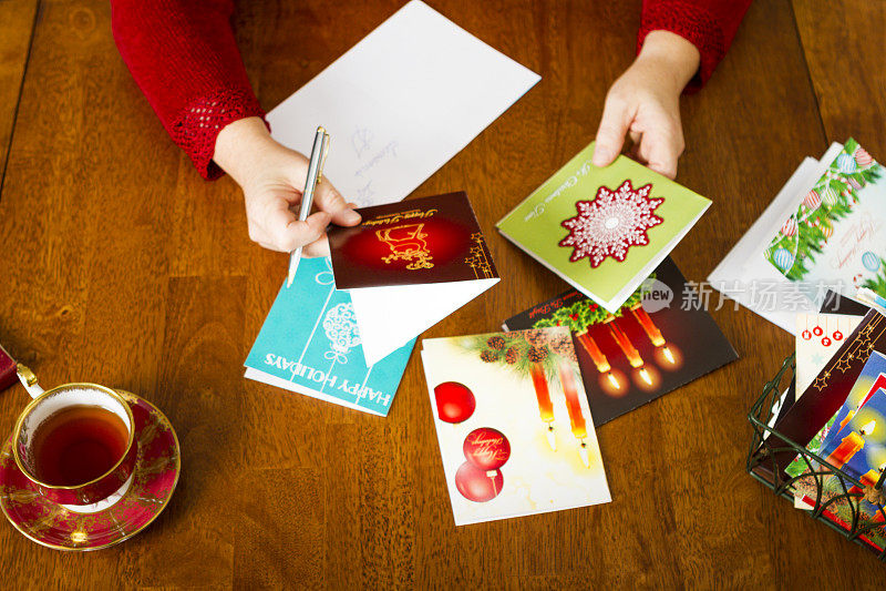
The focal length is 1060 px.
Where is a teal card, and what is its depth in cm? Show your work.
Position in the image: (322, 345)
Opposite edges: (276, 301), (389, 409)
Span in the image = √((389 - 276)² + (409 - 301)²) = 156 px
Physical span ≈ 12.3 cm
Distance = focal length × physical span / span in the image = 1060 × 12.3 / 156 = 83.6 cm
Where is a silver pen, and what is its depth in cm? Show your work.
Position in the image: (309, 191)
Opposite edges: (288, 286), (323, 129)
Span in the image = √((323 - 288)² + (286 - 129)²) = 161 px
Physical span ≈ 12.4 cm
Distance = focal length × physical span / span in the image = 1060 × 12.4 / 161 = 81.6 cm
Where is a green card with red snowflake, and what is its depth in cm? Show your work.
Position in the image: (603, 225)
Opposite edges: (505, 234), (709, 205)
Span in the image = √((709 - 505)² + (234 - 205)²) = 206 px
Physical span ≈ 16.8 cm
Distance = focal length × physical span / span in the image = 1060 × 16.8 / 206 = 86.4 cm
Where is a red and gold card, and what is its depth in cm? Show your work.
Position in the image: (409, 267)
Opposite edges: (353, 309), (475, 216)
Span in the image = √((475 - 353)² + (309 - 216)²) = 153 px
Physical span ≈ 11.4 cm
Distance = focal length × physical span / span in the image = 1060 × 11.4 / 153 = 79.0 cm
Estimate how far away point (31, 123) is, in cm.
92.7
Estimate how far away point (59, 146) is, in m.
0.92
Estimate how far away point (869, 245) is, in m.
0.84
